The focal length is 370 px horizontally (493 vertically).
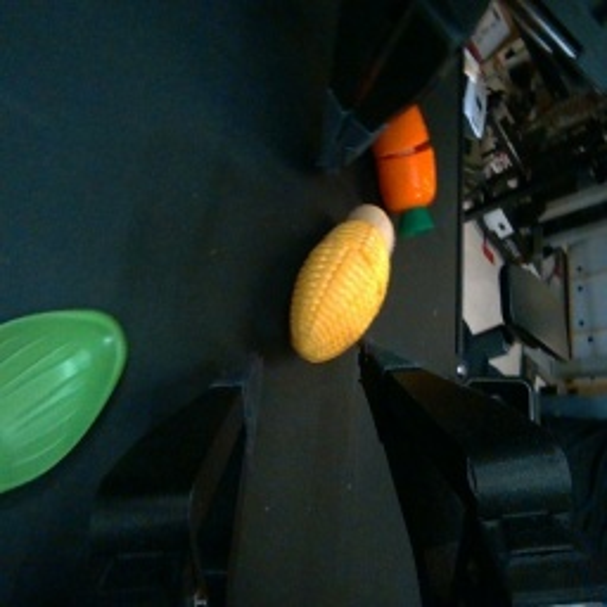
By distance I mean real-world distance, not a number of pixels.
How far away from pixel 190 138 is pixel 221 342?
2.71 inches

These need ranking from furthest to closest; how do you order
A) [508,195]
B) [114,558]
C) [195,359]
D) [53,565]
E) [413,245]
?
[508,195] > [413,245] > [195,359] > [53,565] > [114,558]

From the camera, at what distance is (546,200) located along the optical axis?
255.0 cm

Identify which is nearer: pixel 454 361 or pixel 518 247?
pixel 454 361

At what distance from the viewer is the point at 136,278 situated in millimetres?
142

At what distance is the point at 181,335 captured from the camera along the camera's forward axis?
151 mm

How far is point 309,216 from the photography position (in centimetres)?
20.5

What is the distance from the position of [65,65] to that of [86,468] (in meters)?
0.11

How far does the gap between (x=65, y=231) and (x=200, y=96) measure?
7.6 centimetres

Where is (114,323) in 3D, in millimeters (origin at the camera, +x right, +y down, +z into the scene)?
(-66, 5, 129)

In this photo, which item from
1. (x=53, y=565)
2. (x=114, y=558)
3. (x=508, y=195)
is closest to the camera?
(x=114, y=558)

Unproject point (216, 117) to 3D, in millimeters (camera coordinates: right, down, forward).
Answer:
(-41, -67, 174)

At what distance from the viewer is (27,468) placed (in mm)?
108

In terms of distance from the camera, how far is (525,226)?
2.82 m

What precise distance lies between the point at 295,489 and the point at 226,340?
0.211 ft

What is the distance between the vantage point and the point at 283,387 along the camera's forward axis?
0.592 feet

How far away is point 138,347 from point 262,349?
56 mm

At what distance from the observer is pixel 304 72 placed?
0.711ft

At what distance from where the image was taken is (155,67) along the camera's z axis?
0.514 feet

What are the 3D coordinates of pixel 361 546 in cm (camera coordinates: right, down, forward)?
(3.2, 9.9, 20.2)

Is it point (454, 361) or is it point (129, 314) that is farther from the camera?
point (454, 361)

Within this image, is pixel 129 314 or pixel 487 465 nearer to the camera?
pixel 487 465
